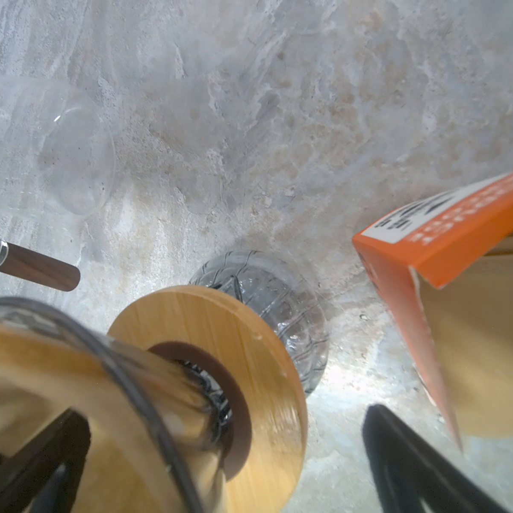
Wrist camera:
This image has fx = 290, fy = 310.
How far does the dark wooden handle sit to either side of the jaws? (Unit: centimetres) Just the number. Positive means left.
14.4
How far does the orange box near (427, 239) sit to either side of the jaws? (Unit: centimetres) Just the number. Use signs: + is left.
-6.0
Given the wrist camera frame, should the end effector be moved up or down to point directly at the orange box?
up
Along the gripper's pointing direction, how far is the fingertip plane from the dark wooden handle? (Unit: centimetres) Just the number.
13.1
